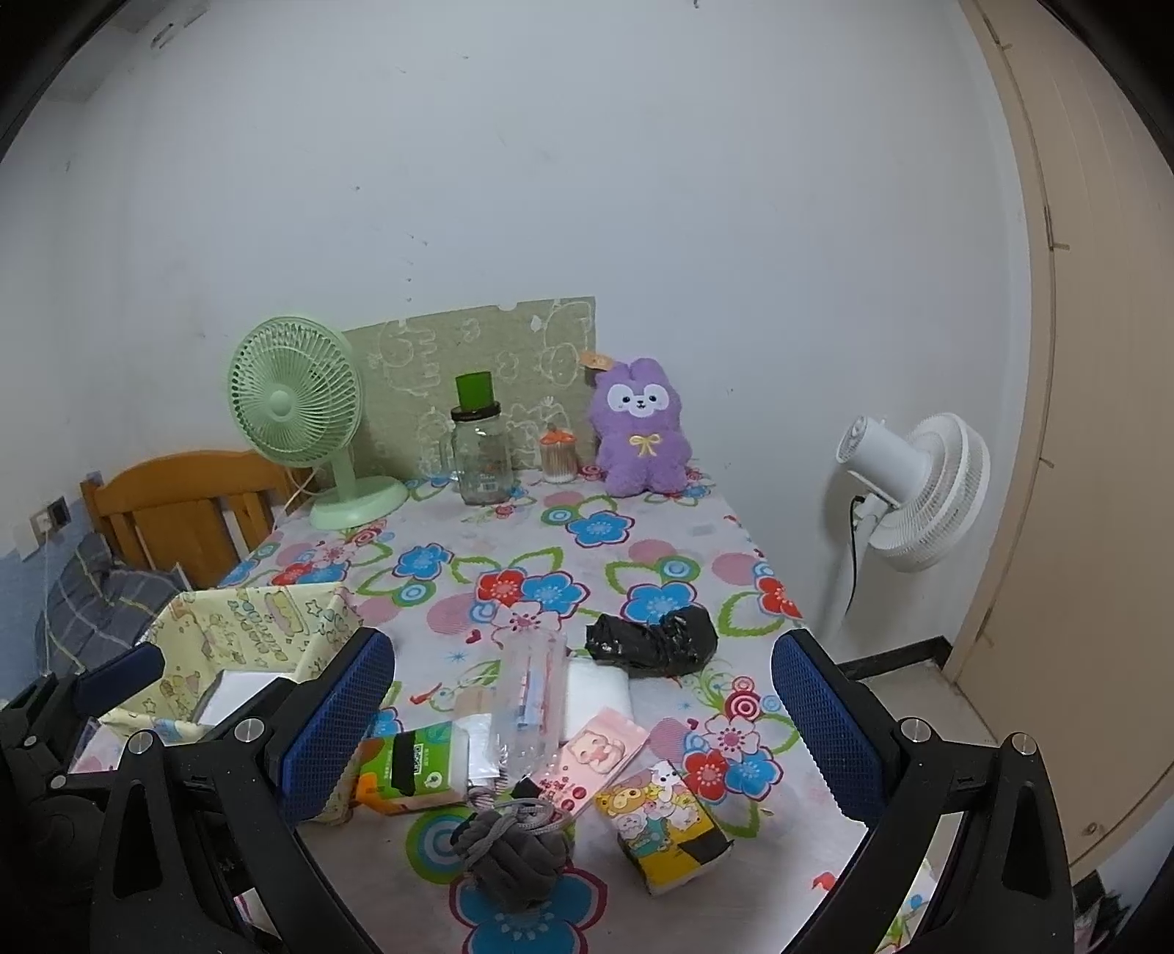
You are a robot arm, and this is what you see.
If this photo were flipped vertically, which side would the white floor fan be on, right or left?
right

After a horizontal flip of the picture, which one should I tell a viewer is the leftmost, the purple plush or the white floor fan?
the white floor fan

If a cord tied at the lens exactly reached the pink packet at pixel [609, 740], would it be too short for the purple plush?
yes

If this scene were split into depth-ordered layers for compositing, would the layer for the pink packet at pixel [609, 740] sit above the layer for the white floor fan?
yes

